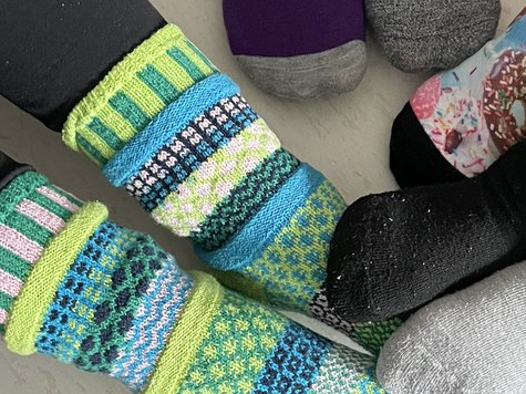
**Question:** In this photo, does the black knee-high sock at 522,182 lie less than 1000 millimetres from the point the shot was taken from? Reply YES or NO.
**Answer:** YES

**Question:** What is the direct line distance between the black knee-high sock at 522,182 and the green and blue knit sock at 216,175 (millimetres)?
**Answer:** About 171 millimetres

**Question:** Quick sanity check: the point at 435,315 more than 1000 millimetres out from the camera? Reply YES or NO.
**Answer:** NO

**Question:** From where this photo was taken, how far away is the green and blue knit sock at 216,175 (millimetres)?
**Answer:** About 691 millimetres

**Question:** I need to know if the point at 515,250 is closer than 300 millimetres to the camera. Reply YES or NO.
**Answer:** NO

**Question:** From the point at 515,250, how far is the point at 244,333 (millimetres)?
**Answer:** About 163 millimetres

**Question:** What depth would a depth sensor at the camera report for the point at 244,333 (millimetres)?
**Answer:** About 685 millimetres

